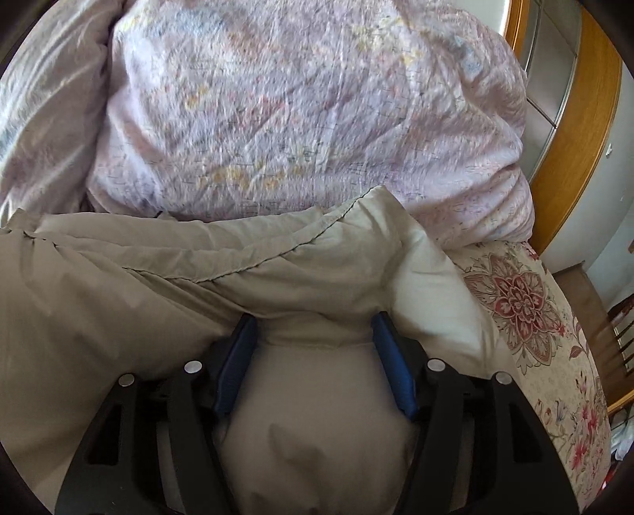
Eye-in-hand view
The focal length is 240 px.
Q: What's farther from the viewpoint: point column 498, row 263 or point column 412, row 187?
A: point column 498, row 263
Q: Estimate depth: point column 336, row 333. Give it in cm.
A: 12.3 cm
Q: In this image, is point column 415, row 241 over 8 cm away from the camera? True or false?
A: true
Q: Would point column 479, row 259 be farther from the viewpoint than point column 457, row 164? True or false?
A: true
